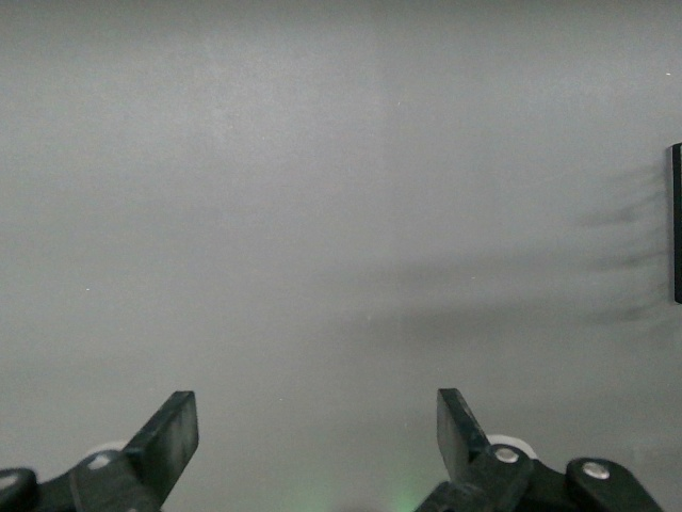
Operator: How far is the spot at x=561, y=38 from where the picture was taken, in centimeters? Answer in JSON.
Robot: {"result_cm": 51.4}
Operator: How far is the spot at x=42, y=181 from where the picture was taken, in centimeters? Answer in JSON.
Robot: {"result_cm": 54.5}
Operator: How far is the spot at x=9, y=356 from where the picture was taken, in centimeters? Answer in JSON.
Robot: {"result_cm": 59.9}
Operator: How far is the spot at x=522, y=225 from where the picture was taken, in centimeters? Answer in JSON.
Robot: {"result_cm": 56.4}
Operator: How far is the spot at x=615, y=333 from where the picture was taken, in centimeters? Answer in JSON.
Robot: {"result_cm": 59.9}
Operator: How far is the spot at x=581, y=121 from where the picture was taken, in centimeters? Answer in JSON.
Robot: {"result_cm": 53.5}
